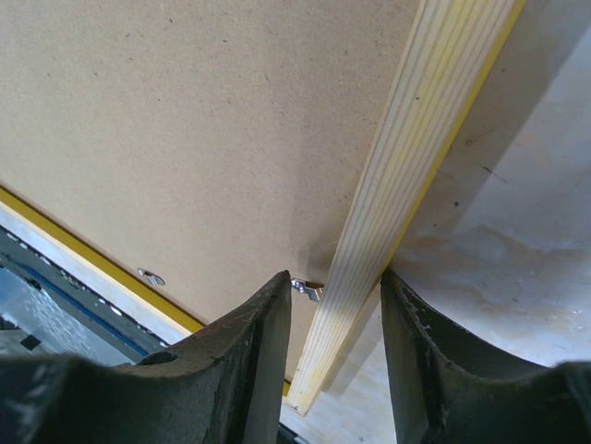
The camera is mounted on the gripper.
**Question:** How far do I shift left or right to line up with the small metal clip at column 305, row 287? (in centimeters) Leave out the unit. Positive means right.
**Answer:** -1.5

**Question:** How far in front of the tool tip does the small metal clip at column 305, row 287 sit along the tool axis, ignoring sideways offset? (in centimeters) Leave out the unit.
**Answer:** 1.2

